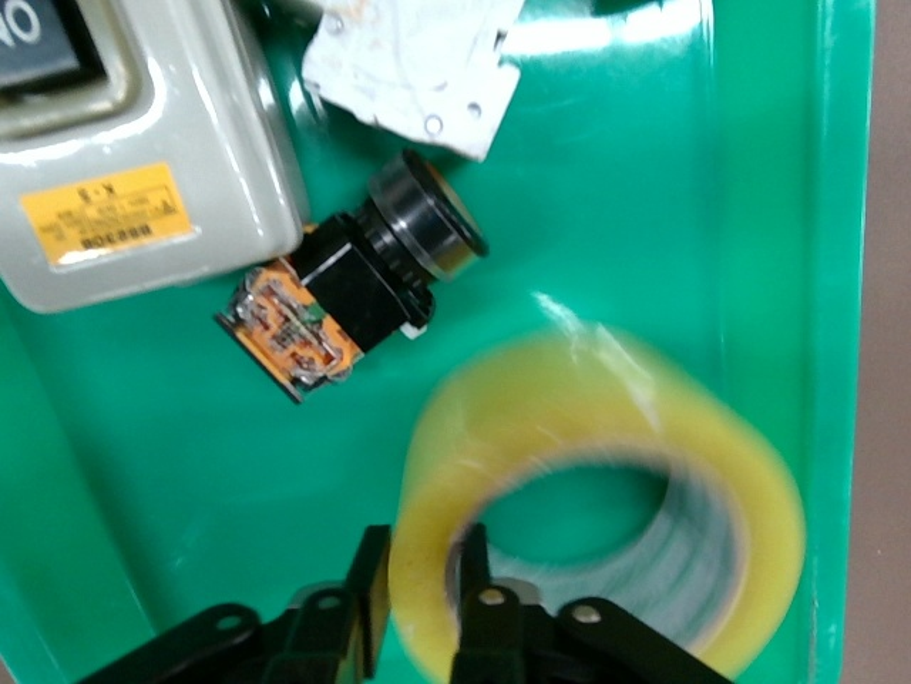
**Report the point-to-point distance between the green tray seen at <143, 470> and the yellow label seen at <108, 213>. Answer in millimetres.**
104 millimetres

